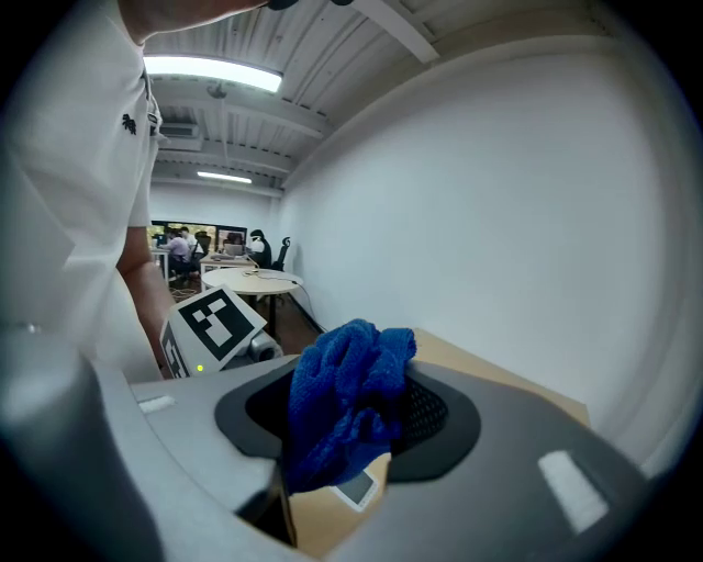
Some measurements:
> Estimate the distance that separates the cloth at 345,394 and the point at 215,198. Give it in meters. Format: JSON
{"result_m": 5.16}
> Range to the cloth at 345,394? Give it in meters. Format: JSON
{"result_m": 0.07}
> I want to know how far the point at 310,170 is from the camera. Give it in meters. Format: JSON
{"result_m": 2.28}
